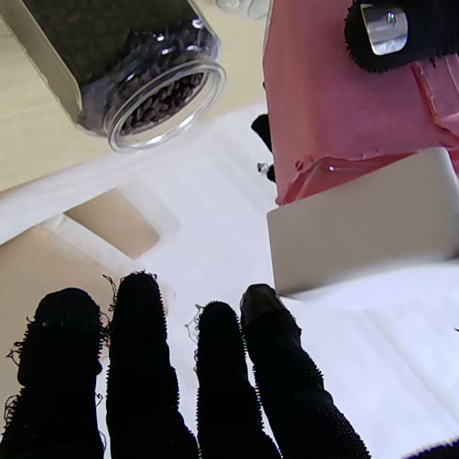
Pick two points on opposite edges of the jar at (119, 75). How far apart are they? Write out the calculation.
True size ≈ 12.0 cm
Edge pixels: (42, 75), (225, 75)
Apparent size = 225 - 42 = 183 px
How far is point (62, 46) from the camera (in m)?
0.22
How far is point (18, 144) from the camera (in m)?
0.44
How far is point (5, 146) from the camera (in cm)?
42.5
